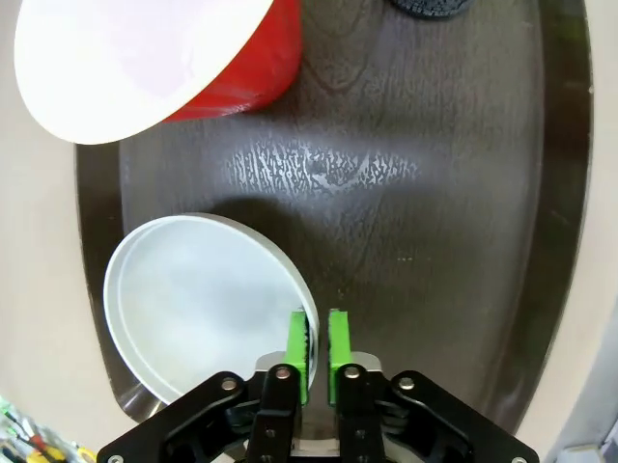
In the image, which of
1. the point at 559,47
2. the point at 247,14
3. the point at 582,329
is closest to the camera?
the point at 247,14

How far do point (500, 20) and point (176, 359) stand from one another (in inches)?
10.58

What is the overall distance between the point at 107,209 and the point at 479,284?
0.744 ft

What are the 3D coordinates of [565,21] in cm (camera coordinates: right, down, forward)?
(13.8, -11.7, 12.5)

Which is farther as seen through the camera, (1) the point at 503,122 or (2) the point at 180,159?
(2) the point at 180,159

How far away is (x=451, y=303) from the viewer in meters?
0.186

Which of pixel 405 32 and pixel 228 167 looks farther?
pixel 228 167

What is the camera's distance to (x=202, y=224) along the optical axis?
0.163 metres

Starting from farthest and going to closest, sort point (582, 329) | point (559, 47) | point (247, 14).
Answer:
point (582, 329) > point (559, 47) > point (247, 14)

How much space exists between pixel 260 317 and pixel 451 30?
18.4 cm

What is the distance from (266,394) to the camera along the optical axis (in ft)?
0.335

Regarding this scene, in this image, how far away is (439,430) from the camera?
8.9 centimetres

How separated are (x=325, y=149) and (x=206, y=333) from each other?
12.2 cm

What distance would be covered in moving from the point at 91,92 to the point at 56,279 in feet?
0.750

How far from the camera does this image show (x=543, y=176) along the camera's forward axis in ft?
0.526

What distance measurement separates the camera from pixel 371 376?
0.115m

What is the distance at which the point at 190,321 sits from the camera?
7.48 inches

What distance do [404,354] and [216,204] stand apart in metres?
0.140

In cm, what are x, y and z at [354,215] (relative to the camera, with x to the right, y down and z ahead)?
(2.3, -1.2, 18.1)

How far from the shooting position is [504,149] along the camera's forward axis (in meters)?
0.161

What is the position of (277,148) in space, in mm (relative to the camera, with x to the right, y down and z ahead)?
(-17, -47, 178)

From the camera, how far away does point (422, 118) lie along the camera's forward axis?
0.164 m

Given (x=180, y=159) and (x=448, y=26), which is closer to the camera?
(x=448, y=26)
